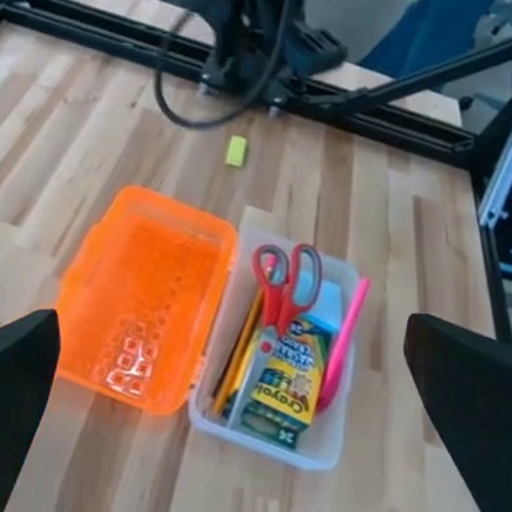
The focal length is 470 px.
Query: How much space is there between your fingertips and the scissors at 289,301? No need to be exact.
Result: 14 inches.
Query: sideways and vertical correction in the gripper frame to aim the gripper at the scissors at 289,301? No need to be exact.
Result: Right by 3 inches; down by 6 inches.
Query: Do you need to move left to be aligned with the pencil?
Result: No.
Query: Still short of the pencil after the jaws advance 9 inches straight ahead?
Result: Yes.
